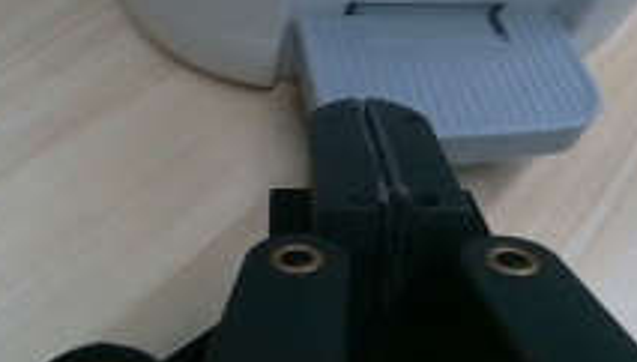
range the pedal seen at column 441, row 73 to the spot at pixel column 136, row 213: 0.078 m
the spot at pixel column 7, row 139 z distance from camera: 0.156 m
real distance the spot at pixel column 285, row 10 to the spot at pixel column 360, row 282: 0.084 m
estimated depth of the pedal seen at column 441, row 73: 0.150 m
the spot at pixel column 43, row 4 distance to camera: 0.181 m
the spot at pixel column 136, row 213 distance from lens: 0.152 m
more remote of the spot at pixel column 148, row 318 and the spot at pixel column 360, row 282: The spot at pixel column 148, row 318
